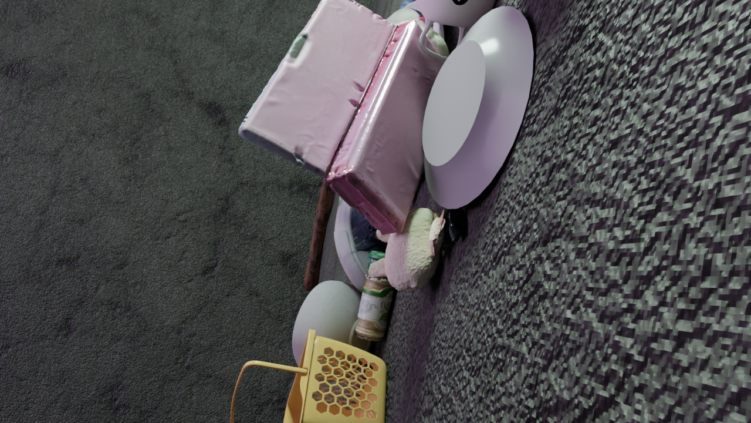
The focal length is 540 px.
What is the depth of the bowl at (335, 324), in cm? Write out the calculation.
Endpoints: (293, 358), (370, 343)
True size ≈ 10.4 cm
Apparent size = √((370 − 293)² + (358 − 343)²) = 78 px
Distance = focal length × true size ÷ apparent size = 540 × 10.4 ÷ 78 = 72.0 cm
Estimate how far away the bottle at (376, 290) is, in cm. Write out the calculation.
Endpoints: (384, 253), (366, 340)
True size ≈ 11.3 cm
Apparent size = √((384 − 366)² + (340 − 253)²) = 89 px
Distance = focal length × true size ÷ apparent size = 540 × 11.3 ÷ 89 = 68.6 cm
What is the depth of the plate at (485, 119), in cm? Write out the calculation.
Endpoints: (514, 7), (440, 206)
True size ≈ 18.0 cm
Apparent size = √((514 − 440)² + (206 − 7)²) = 212 px
Distance = focal length × true size ÷ apparent size = 540 × 18.0 ÷ 212 = 45.8 cm
